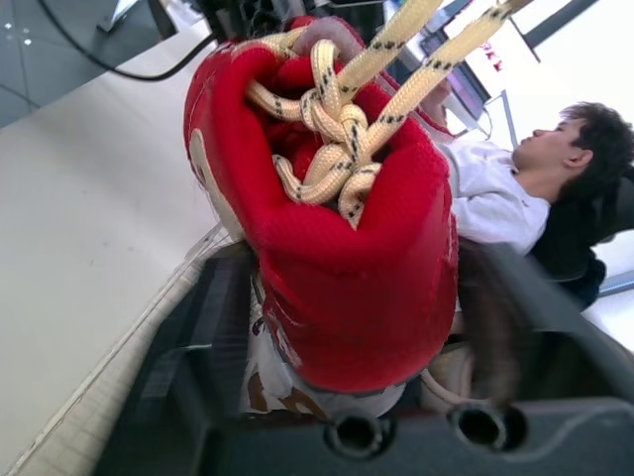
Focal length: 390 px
Give an estimate of the distance between the seated person at column 535, row 168 and the spot at pixel column 560, row 358. Answer in a sentence.

That's roughly 1183 mm.

What's the distance to the seated person at column 535, row 168 from the camera position? Answer in a sentence.

The camera is 1086 mm from the seated person at column 535, row 168.

Estimate the camera's range to the spot at pixel column 385, row 177. Tell me briefly.

About 73 mm.

The spot at pixel column 128, row 217 and the spot at pixel column 560, row 358: which of them is farther from the lens? Tell me briefly.

The spot at pixel column 128, row 217, by depth.

